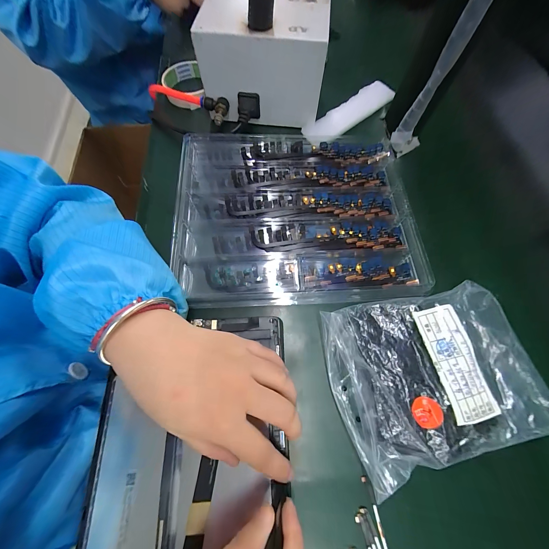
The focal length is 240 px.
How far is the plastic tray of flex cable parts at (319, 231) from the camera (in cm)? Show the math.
Edge pixels: (170, 254), (423, 246)
Actual size ≈ 29.4 cm
Size in pixels = √((423 − 170)² + (254 − 246)²) = 253 px
Depth = focal length × actual size ÷ size in pixels = 240 × 29.4 ÷ 253 = 27.9 cm
